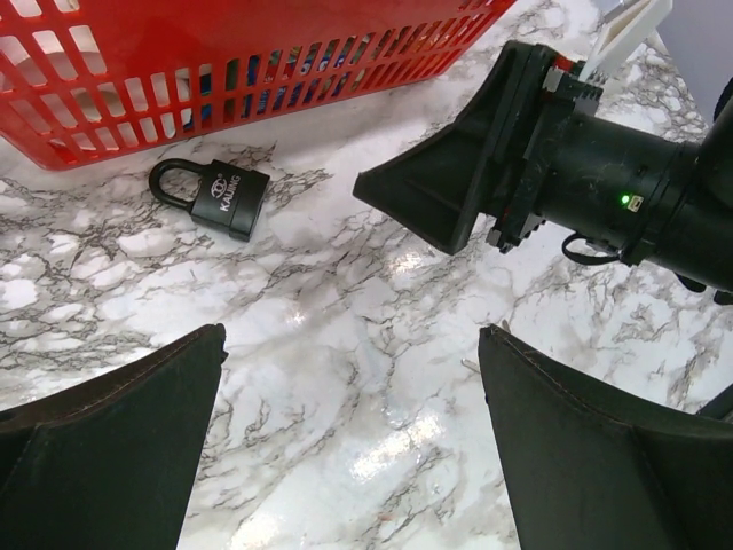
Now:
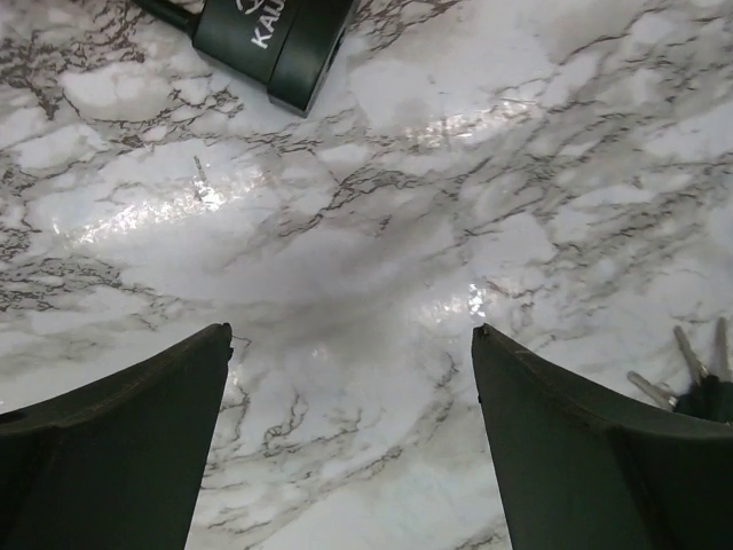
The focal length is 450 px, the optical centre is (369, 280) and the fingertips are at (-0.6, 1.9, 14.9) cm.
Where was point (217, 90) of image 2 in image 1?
[200, 236]
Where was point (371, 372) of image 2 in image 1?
[306, 380]
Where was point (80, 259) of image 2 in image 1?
[126, 333]
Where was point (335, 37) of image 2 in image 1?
[259, 202]
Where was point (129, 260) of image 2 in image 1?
[155, 330]
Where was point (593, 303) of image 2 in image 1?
[427, 321]
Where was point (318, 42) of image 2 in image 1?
[252, 205]
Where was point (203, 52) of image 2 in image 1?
[195, 216]
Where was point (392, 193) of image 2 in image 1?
[299, 275]
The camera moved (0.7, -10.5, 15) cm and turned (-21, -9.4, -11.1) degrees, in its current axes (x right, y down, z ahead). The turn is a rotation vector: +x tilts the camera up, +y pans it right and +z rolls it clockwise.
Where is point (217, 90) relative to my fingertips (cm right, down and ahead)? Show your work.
In image 1: (200, 236)
Lens distortion: small
Without the rotation = (200, 236) rotated by (21, 9.4, 11.1) degrees = (294, 34)
Parallax in x = 294 - 217 = 77 px
Pixels from centre = 294 - 369 = -75 px
Depth = (focal length * move right - pixels from centre * move ahead) / parallax = (450 * 0.7 - (-75) * 15) / 77 = (315 - (-1125)) / 77 = 1440 / 77 = 18.7 cm
Right of the camera = (x - centre x) * depth / focal length = (217 - 369) * 18.7 / 450 = -6.3 cm
Down from the camera = (y - centre y) * depth / focal length = (90 - 280) * 18.7 / 450 = -7.9 cm
From the fingertips = (right, down, depth) - fingertips = (-6.3, -7.9, 18.7) - (-0.6, 1.9, 14.9) = (-5.7, -9.8, 3.8) cm
Between the fingers? no
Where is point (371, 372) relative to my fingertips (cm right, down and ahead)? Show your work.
In image 1: (306, 380)
Lens distortion: small
Without the rotation = (306, 380) rotated by (21, 9.4, 11.1) degrees = (379, 207)
Parallax in y = 207 - 372 = -165 px
Pixels from centre = 207 - 280 = -73 px
Depth = (focal length * move down - pixels from centre * move ahead) / parallax = (450 * (-10.5) - (-73) * 15) / (-165) = (-4725 - (-1095)) / (-165) = -3630 / (-165) = 22.0 cm
Right of the camera = (x - centre x) * depth / focal length = (371 - 369) * 22.0 / 450 = 0.1 cm
Down from the camera = (y - centre y) * depth / focal length = (372 - 280) * 22.0 / 450 = 4.5 cm
From the fingertips = (right, down, depth) - fingertips = (0.1, 4.5, 22.0) - (-0.6, 1.9, 14.9) = (0.7, 2.6, 7.1) cm
Between the fingers? no
